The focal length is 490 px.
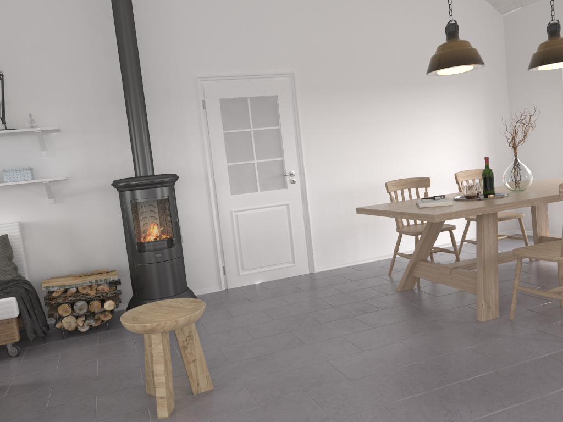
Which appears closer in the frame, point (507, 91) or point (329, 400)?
point (329, 400)

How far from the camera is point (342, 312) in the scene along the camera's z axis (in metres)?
3.69

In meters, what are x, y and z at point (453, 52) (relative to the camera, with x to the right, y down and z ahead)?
(1.22, -1.12, 3.45)

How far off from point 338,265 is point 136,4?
321 cm

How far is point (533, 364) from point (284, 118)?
323 cm

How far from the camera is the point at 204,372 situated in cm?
260

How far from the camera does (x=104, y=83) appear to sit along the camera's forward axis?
4.32 m

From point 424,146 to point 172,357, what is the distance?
3710 mm

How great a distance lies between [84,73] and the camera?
4.26 meters

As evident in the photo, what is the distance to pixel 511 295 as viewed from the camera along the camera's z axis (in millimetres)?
3663

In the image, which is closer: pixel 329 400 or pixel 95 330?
pixel 329 400

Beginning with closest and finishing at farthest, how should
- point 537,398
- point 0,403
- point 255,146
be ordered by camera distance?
point 537,398, point 0,403, point 255,146

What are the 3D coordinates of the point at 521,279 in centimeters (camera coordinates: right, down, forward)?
(199, 57, 405)

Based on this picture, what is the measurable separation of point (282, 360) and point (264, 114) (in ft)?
8.87

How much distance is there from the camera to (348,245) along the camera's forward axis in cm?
524

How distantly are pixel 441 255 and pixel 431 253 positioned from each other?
892 millimetres

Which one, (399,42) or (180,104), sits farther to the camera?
(399,42)

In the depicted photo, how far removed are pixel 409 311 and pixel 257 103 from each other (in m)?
2.51

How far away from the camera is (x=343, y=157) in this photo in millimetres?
5170

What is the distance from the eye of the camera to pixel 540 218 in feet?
14.4

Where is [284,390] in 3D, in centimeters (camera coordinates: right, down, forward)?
(2, 93, 252)

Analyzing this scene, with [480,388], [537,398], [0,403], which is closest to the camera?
[537,398]

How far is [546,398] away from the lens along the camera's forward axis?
2171 millimetres
